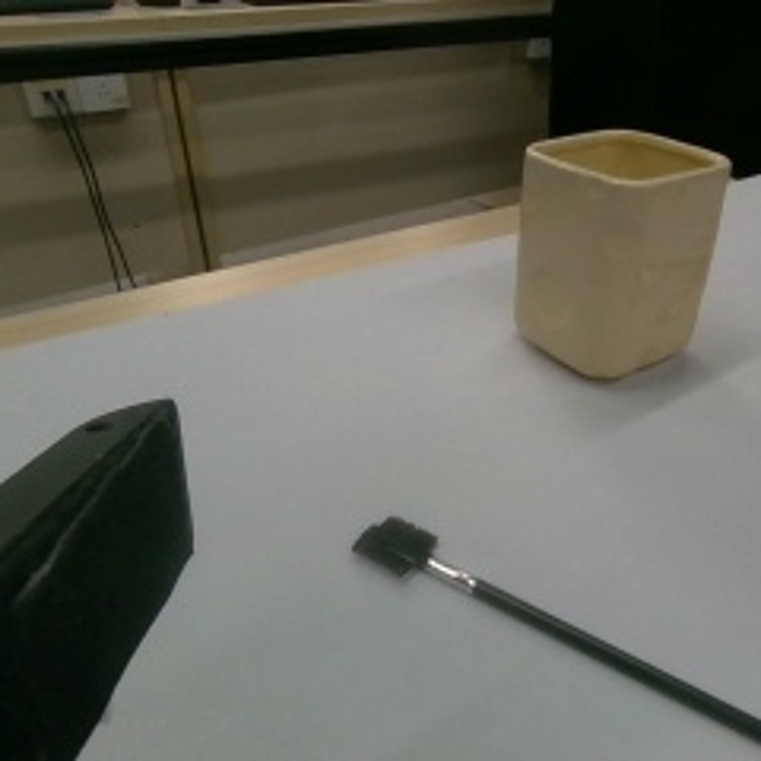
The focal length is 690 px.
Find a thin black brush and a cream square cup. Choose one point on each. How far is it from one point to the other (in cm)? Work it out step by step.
Thin black brush: pixel (572, 629), depth ≈ 22.9 cm
Cream square cup: pixel (619, 245), depth ≈ 31.2 cm
Offset in the image plane ≈ 14.9 cm
Depth offset = 31.2 − 22.9 = 8.3 cm
Straight-line distance = √(offset in the image plane² + depth offset²) = √(14.9² + 8.3²) = 17.1 cm
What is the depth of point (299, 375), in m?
0.363
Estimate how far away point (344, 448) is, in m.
0.313
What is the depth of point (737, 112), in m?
1.045
